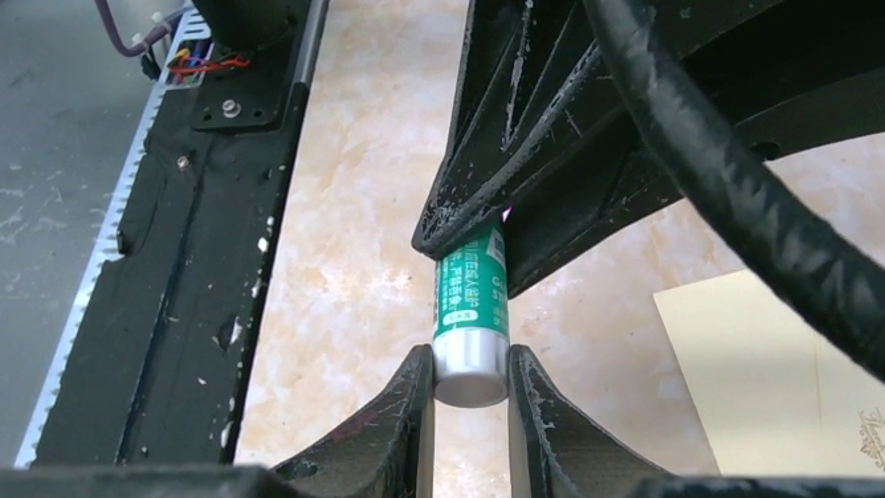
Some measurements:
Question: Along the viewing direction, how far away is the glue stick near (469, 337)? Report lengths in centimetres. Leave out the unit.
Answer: 13.5

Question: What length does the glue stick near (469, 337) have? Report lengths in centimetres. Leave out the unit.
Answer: 4.3

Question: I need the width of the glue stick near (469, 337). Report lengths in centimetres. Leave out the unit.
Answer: 1.7

